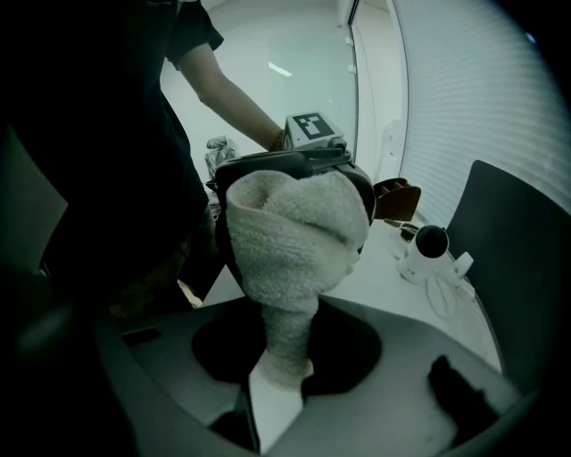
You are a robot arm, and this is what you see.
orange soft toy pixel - not found
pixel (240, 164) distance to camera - 9 cm
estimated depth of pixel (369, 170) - 143 cm
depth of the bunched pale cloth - 6 cm
